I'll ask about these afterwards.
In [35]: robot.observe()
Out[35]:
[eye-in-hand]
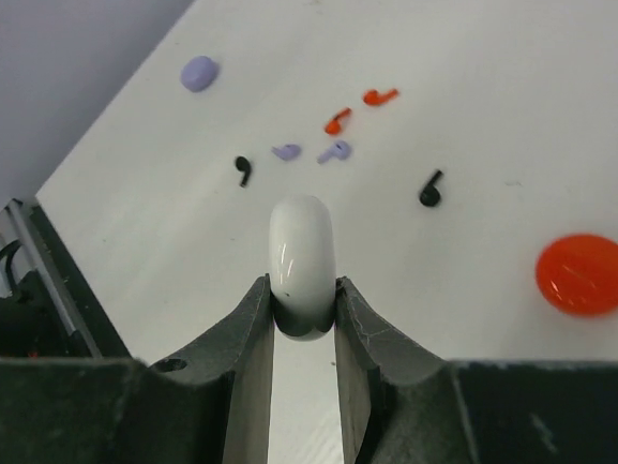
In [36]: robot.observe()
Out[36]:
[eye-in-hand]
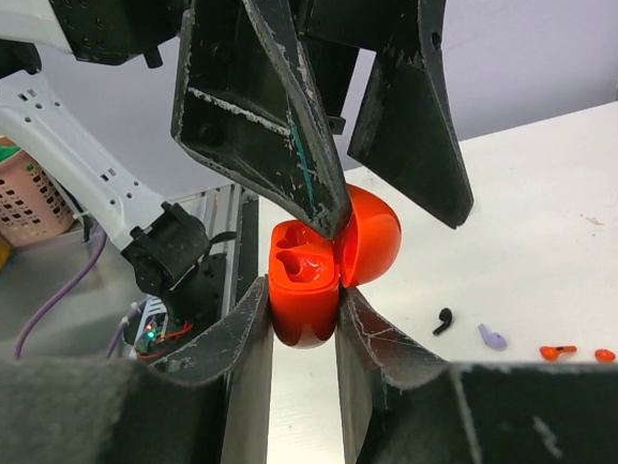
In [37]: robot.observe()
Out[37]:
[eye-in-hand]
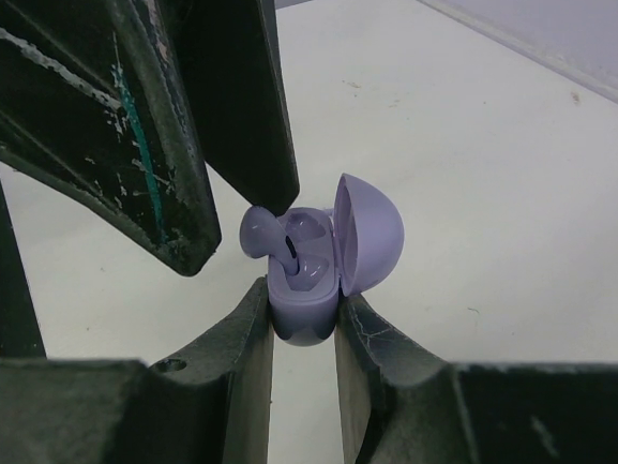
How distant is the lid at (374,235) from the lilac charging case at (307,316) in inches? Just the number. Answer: 1.1
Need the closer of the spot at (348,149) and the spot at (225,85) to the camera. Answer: spot at (225,85)
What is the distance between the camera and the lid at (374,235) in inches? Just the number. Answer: 4.4
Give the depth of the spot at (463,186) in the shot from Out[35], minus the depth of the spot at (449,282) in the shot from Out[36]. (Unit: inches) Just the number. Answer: -7.0
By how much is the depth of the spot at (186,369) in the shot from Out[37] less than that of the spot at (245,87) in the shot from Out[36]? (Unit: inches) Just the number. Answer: 3.1
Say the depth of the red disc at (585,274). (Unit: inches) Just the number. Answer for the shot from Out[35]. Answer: 9.1
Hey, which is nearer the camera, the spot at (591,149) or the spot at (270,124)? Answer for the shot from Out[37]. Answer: spot at (270,124)
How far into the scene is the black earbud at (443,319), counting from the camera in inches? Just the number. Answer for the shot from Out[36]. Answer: 17.4
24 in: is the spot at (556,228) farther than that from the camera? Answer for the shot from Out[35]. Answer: No
